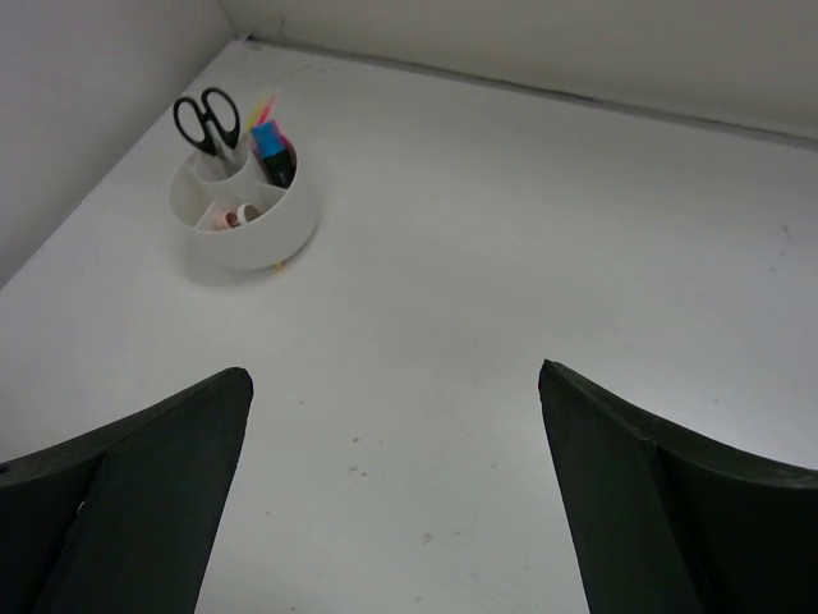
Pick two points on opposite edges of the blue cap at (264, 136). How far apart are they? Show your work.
Physical size ≈ 3.2 cm
Endpoints: (259, 125), (273, 154)
Apparent size = √((273 − 259)² + (154 − 125)²) = 32 px
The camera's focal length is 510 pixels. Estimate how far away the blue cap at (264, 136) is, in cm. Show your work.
Depth = focal length × physical size ÷ apparent size = 510 × 3.2 ÷ 32 = 51.0 cm
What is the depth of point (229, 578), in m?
0.433
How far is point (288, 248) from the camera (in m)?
0.547
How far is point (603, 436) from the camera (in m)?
0.099
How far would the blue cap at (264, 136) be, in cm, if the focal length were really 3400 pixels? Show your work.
Depth = focal length × physical size ÷ apparent size = 3400 × 3.2 ÷ 32 = 340.0 cm
